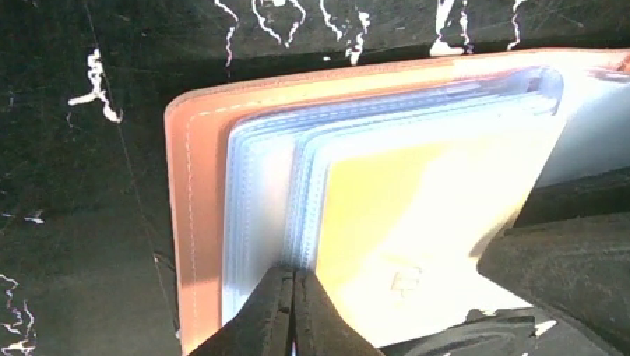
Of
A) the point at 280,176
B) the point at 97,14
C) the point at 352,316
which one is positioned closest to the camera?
the point at 97,14

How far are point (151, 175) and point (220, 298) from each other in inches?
1.46

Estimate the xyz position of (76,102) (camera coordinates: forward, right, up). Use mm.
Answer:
(108, -43, 13)

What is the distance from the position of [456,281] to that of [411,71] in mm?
76

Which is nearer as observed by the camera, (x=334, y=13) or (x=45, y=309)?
(x=334, y=13)

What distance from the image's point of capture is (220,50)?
110 millimetres

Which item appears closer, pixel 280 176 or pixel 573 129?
pixel 280 176

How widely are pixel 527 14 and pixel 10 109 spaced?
0.102 m

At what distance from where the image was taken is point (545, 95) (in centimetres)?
13.1

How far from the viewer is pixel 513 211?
0.158 meters

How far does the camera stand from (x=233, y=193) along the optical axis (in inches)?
4.78

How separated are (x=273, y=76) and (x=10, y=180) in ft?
0.180

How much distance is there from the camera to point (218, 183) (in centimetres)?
12.1

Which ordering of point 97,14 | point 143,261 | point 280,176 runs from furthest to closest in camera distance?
point 143,261 → point 280,176 → point 97,14

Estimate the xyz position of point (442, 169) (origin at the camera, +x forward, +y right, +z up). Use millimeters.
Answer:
(132, 27, 2)

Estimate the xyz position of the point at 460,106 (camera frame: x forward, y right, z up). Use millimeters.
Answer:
(122, 29, 14)

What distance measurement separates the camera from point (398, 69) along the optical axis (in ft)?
0.399

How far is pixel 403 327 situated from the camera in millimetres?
182

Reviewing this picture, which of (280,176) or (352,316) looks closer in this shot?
(280,176)

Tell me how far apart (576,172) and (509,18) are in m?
0.053

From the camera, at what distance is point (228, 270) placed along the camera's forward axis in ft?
0.452

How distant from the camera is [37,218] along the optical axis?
4.92 inches

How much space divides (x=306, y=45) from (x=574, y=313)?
9.6 centimetres
